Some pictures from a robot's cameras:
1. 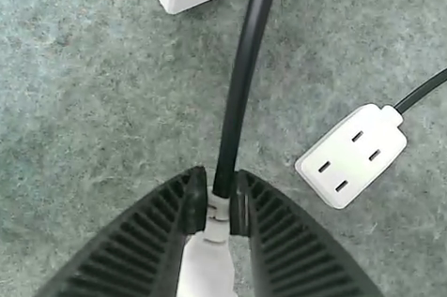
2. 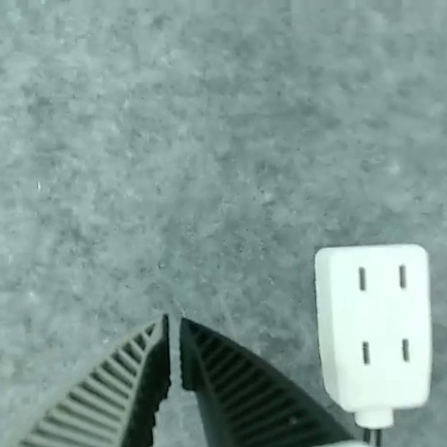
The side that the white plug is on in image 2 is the right.
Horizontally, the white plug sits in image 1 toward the right.
